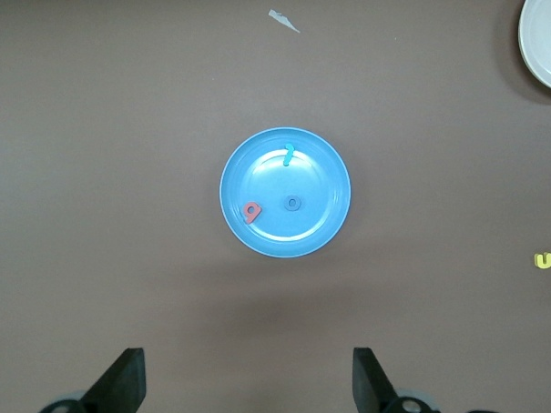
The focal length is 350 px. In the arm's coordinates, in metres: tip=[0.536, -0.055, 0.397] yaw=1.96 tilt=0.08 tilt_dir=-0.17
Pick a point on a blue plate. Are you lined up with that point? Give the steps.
Blue plate: pixel (241, 165)
Going straight down, the gripper lands at: (276, 223)
Offset right in the picture ~ -0.051 m
Offset up in the picture ~ 0.091 m
Picture right, in the arm's axes = (cos(yaw), sin(yaw)) = (cos(1.96), sin(1.96)) = (-0.379, 0.925)
Picture up, in the arm's axes = (-sin(yaw), cos(yaw)) = (-0.925, -0.379)
Move = offset right * picture right + offset up * picture up = -0.051 * (-0.379, 0.925) + 0.091 * (-0.925, -0.379) = (-0.065, -0.082) m
New position = tip + move = (0.536, -0.055) + (-0.065, -0.082) = (0.471, -0.137) m
Length of the move = sqrt((-0.065)**2 + (-0.082)**2) = 0.105 m
Lined up (within 0.02 m)? 0.105 >= 0.02, so no
